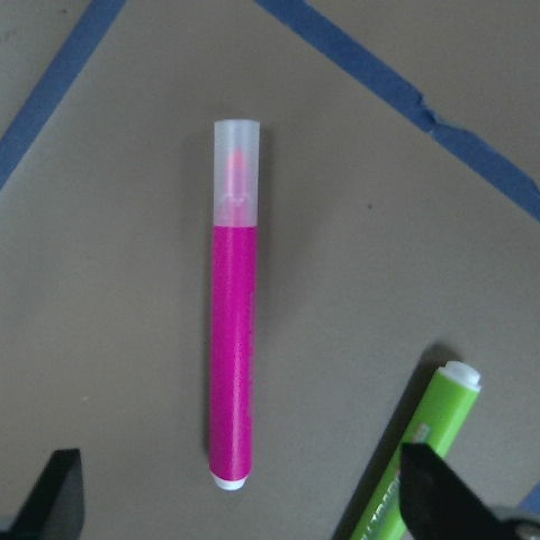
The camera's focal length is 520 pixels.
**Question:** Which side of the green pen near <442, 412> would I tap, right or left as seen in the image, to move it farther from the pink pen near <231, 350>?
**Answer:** left

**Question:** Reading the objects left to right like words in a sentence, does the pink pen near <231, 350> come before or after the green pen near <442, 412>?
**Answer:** before

